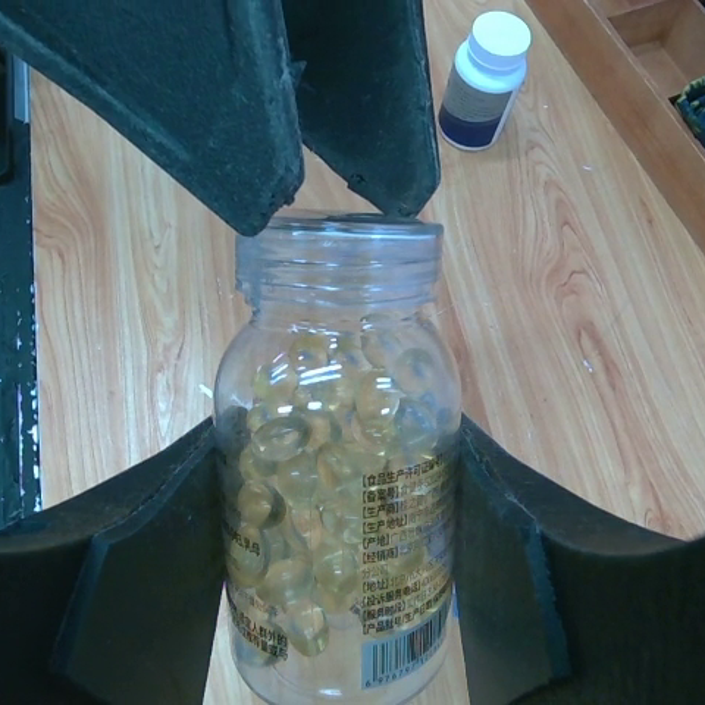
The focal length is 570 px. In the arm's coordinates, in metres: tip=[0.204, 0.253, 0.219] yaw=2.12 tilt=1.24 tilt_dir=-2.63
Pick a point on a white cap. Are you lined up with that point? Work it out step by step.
White cap: at (500, 37)
Spot straight below the gripper: (342, 423)
Gap right in the image: about 0.104 m
Gap up in the image: about 0.285 m
Image right, in the arm's axes = (cos(yaw), sin(yaw)) = (cos(2.12), sin(2.12)) = (-0.522, 0.853)
Image up, in the arm's axes = (-sin(yaw), cos(yaw)) = (-0.853, -0.522)
Move = gap right * image right + gap up * image up = 0.104 * (-0.522, 0.853) + 0.285 * (-0.853, -0.522) = (-0.297, -0.060) m
Target = tip + move = (0.204, 0.253) + (-0.297, -0.060) = (-0.093, 0.193) m
Length of the move = sqrt((-0.297)^2 + (-0.060)^2) = 0.303 m
Lined up (within 0.02 m)? 0.303 >= 0.02, so no
